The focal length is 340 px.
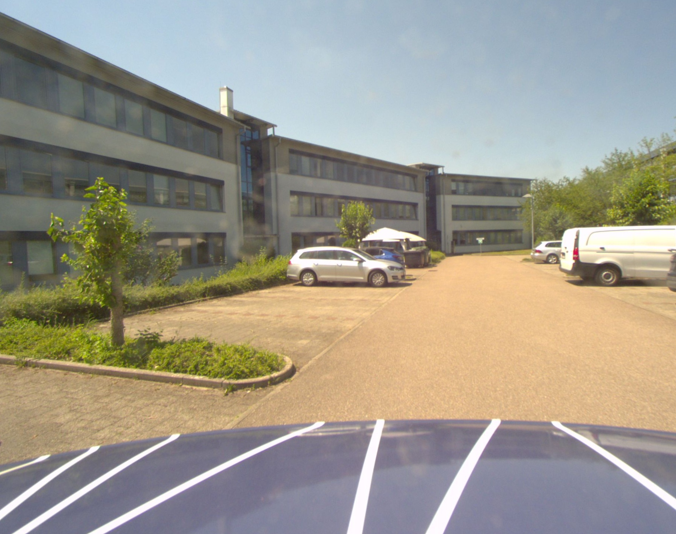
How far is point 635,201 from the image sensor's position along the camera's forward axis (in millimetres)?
10788

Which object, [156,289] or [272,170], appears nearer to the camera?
[156,289]

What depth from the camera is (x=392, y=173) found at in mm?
34766

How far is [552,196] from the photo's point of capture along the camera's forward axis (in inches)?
1136

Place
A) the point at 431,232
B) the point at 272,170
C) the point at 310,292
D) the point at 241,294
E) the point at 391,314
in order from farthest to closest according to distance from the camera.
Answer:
1. the point at 431,232
2. the point at 272,170
3. the point at 310,292
4. the point at 241,294
5. the point at 391,314

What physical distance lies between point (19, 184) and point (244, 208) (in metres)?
12.8

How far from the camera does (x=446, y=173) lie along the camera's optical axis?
39407 mm

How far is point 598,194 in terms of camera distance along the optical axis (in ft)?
86.8

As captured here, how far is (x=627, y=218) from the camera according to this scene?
11347 millimetres

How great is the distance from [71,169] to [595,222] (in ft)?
117

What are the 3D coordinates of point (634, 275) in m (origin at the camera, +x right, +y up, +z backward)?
(8.94, -0.28, -9.24)

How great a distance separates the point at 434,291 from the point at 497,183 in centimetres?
3805

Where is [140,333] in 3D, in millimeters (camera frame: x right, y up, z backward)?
(-3713, -1258, -7188)

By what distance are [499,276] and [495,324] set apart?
9551mm

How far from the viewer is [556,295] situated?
9.32 metres

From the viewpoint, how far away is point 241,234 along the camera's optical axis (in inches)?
913

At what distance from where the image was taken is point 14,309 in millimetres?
6449

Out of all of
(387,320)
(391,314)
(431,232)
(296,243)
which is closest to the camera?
(387,320)

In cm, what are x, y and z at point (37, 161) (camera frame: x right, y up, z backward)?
(-1083, 390, -1389)

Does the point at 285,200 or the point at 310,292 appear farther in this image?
the point at 285,200

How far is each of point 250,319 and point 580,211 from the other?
30331mm

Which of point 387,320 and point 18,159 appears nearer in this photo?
point 387,320

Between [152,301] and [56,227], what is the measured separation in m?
8.25
